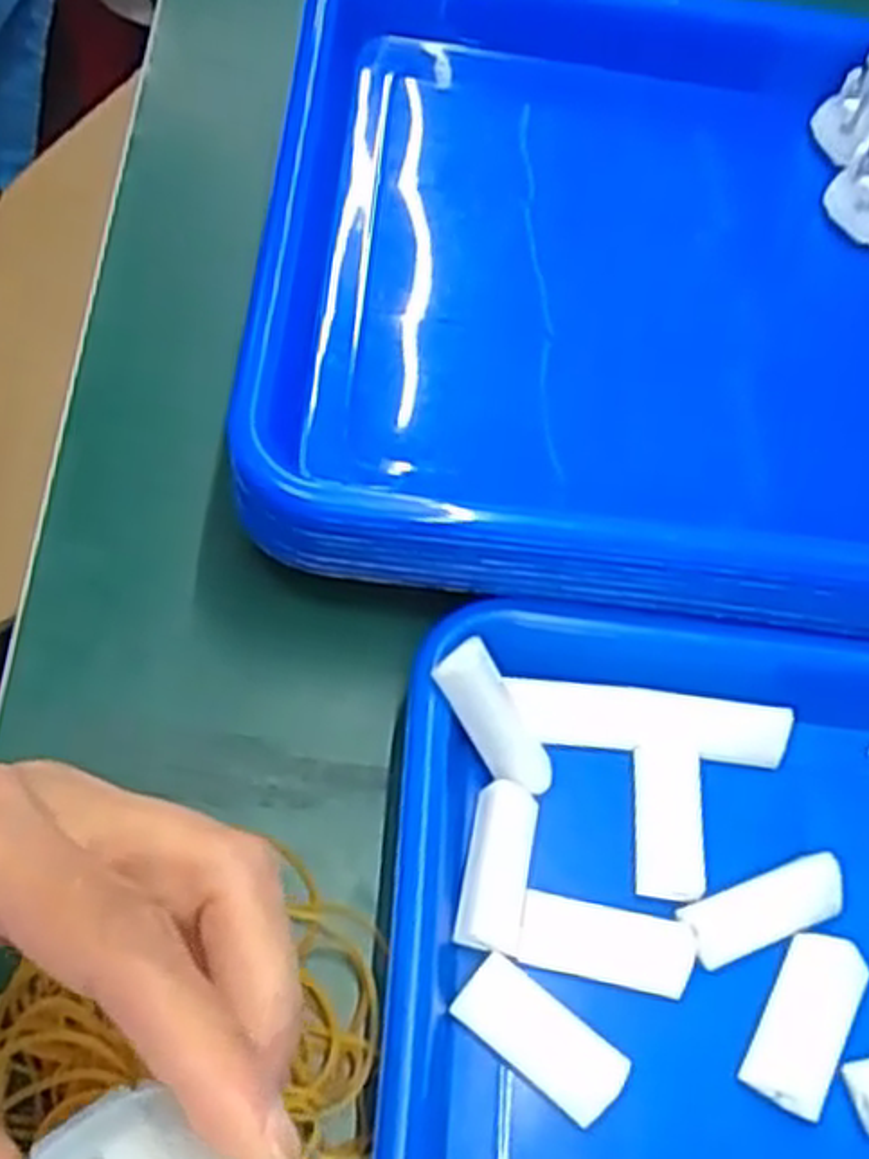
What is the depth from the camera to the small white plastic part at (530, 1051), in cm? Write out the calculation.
Edges: (470, 977), (614, 1101)
Actual span across the line of sight ≈ 5.1 cm
Span in pixels = √((614 − 470)² + (1101 − 977)²) = 190 px
Focal length ≈ 1170 px
Distance = focal length × actual span ÷ span in pixels = 1170 × 5.1 ÷ 190 = 31.4 cm
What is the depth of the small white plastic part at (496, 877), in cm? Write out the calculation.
Edges: (512, 783), (483, 951)
Actual span across the line of sight ≈ 4.8 cm
Span in pixels = √((512 − 483)² + (951 − 783)²) = 170 px
Distance = focal length × actual span ÷ span in pixels = 1170 × 4.8 ÷ 170 = 33.0 cm
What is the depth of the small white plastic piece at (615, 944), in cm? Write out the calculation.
Edges: (520, 925), (694, 965)
Actual span across the line of sight ≈ 5.0 cm
Span in pixels = √((694 − 520)² + (965 − 925)²) = 179 px
Distance = focal length × actual span ÷ span in pixels = 1170 × 5.0 ÷ 179 = 32.7 cm
